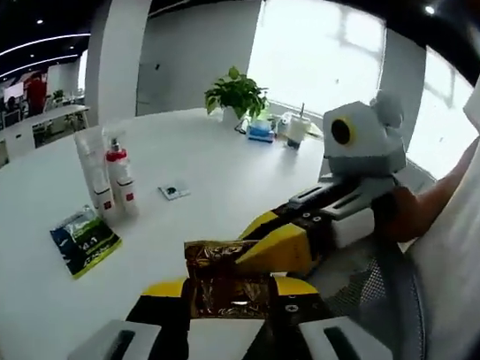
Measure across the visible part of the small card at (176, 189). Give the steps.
Actual span: about 6.2 cm
Opposite edges: (162, 194), (186, 186)
Span in the image = sqrt((186 - 162)^2 + (194 - 186)^2) = 25 px
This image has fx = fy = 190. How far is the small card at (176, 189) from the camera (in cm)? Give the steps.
Depth = focal length * actual span / span in the image = 190 * 6.2 / 25 = 47.1 cm
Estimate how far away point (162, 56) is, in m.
2.40
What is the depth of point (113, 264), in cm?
23.7
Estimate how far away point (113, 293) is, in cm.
19.9
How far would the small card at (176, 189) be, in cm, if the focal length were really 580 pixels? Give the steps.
Depth = focal length * actual span / span in the image = 580 * 6.2 / 25 = 143.8 cm
